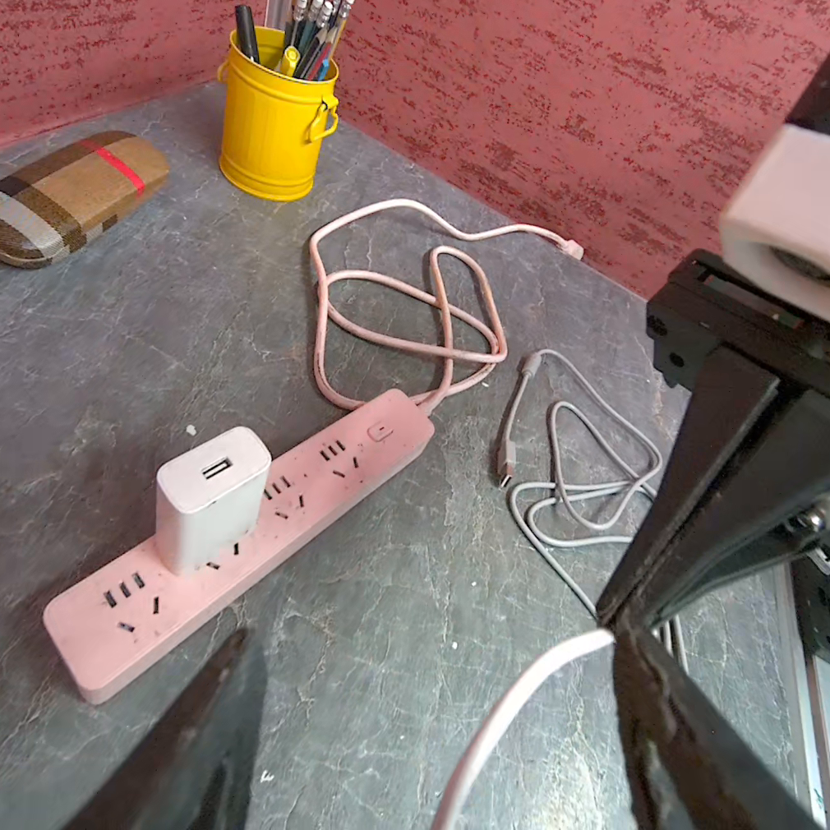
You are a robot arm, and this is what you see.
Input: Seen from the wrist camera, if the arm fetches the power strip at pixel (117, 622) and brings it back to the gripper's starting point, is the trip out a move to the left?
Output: yes
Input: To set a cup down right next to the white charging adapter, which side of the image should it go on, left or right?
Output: left
